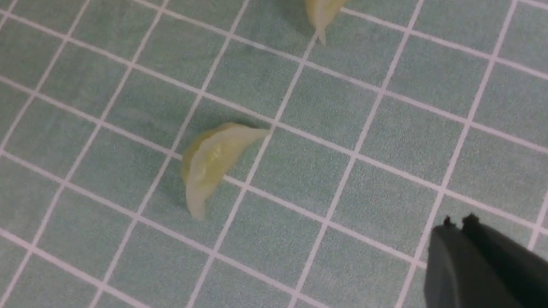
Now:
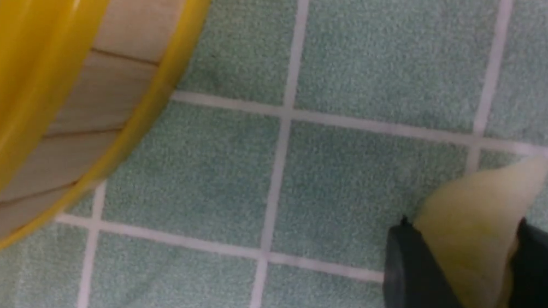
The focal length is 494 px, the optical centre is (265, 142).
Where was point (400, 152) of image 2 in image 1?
out of view
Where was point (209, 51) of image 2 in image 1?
out of view
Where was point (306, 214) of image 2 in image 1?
out of view
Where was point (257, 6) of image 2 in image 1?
out of view
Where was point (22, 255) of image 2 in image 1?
out of view
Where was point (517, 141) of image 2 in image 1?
out of view
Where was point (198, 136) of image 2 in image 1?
out of view
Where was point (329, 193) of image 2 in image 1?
out of view
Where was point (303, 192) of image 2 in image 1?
out of view
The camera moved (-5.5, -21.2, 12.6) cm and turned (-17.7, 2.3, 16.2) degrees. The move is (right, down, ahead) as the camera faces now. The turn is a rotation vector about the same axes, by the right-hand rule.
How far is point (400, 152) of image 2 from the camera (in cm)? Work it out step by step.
Same point in image 1: out of view, so can't triangulate
Depth by eye ≈ 13.2 cm
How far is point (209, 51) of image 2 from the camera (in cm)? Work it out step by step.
Same point in image 1: out of view, so can't triangulate
Depth by eye ≈ 13.6 cm
